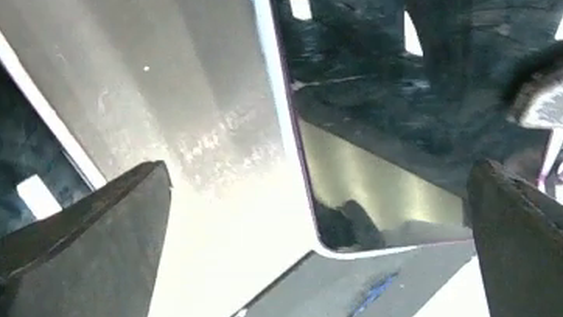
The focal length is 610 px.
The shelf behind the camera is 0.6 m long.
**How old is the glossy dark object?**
Can't tell from a photo.

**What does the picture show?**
A close-up from between two dark gripper fingers shows a glossy, reflective dark panel with a rounded corner beside a shiny metallic surface.

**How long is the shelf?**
The shelf is 0.6 m long.

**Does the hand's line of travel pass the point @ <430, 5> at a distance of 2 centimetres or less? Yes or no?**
no

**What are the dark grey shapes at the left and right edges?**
They look like the fingers of the gripper.

